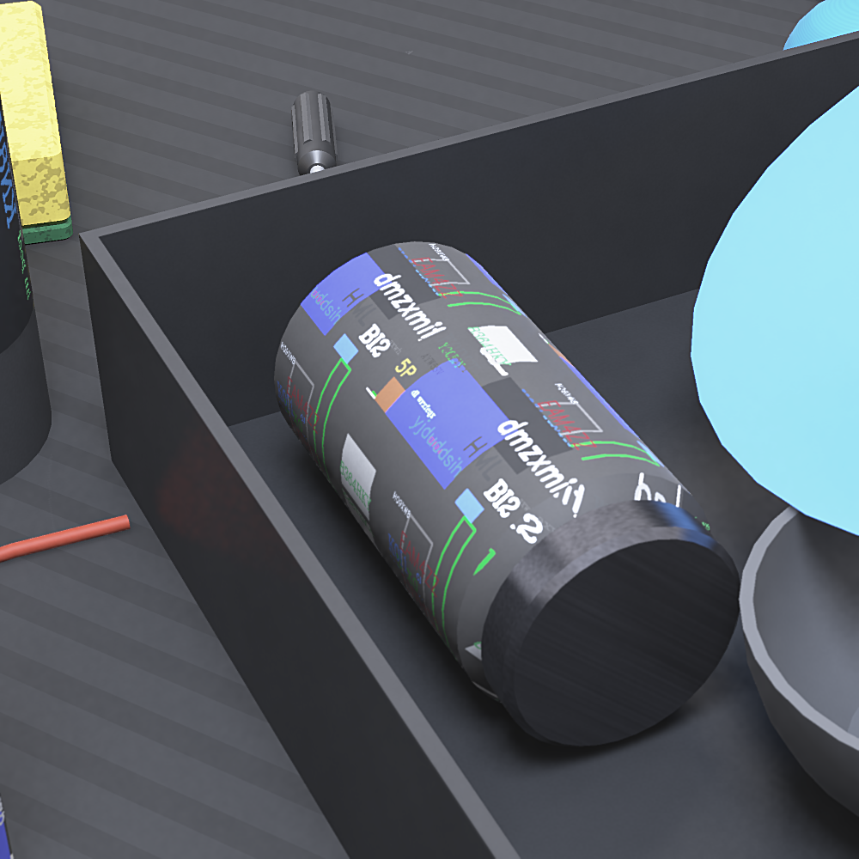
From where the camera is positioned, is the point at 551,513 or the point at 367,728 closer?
the point at 367,728

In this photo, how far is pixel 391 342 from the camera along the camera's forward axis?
0.594 m

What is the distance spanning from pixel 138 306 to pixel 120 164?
0.220m

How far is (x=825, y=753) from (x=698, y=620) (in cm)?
5.8

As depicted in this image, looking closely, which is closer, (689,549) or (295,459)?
(689,549)

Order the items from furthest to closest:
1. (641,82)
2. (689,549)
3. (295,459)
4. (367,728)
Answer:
(641,82), (295,459), (689,549), (367,728)

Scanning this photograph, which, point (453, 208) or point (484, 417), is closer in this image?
point (484, 417)

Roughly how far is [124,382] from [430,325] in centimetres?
8.7

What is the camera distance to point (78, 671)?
0.600 metres

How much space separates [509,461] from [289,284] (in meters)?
0.133

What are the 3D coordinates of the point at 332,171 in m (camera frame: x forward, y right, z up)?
(0.649, -0.026, 0.070)

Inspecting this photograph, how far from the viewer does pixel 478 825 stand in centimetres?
44.9

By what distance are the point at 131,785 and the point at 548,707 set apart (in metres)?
0.103

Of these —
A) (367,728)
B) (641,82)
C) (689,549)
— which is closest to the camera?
(367,728)

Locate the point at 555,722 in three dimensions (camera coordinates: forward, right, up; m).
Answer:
(0.549, 0.029, -0.068)

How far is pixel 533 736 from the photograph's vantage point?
0.571 metres

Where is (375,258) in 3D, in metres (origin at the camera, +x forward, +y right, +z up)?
(0.620, -0.014, 0.044)

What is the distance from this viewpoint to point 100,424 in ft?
2.250

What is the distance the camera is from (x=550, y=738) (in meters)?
0.551

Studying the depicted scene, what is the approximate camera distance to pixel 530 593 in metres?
0.529

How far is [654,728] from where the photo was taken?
57.2 centimetres

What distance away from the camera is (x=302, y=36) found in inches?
34.62

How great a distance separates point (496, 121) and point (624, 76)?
55 millimetres
